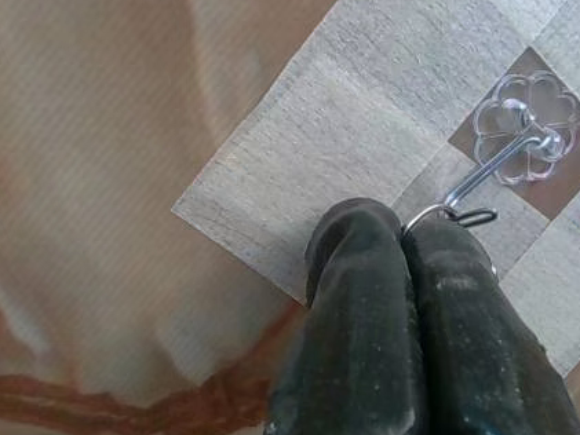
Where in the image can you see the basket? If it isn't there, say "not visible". not visible
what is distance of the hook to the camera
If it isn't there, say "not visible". It's about 0.111 meters away.
